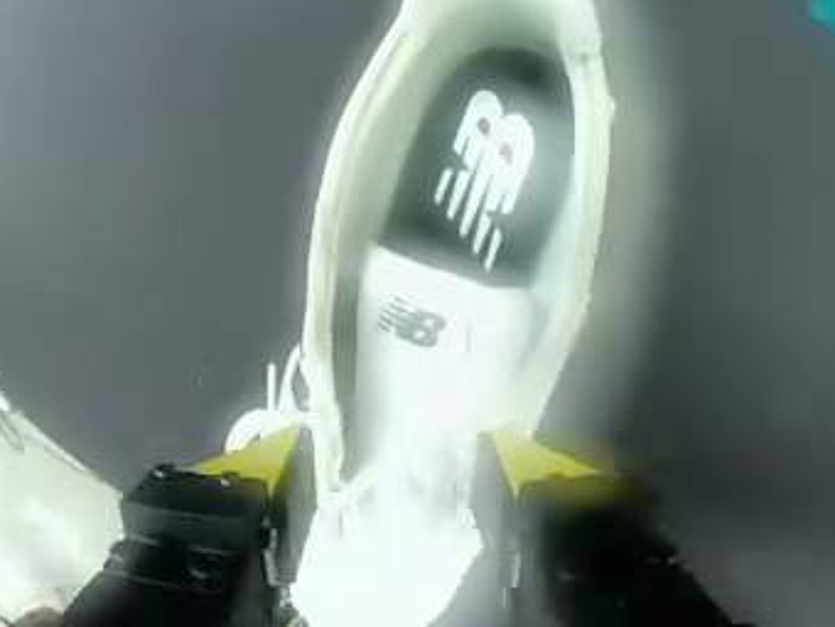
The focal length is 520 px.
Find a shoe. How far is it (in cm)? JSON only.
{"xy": [458, 210], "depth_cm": 17.8}
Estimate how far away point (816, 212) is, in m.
0.188
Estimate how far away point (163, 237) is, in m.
0.256
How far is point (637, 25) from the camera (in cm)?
20.5
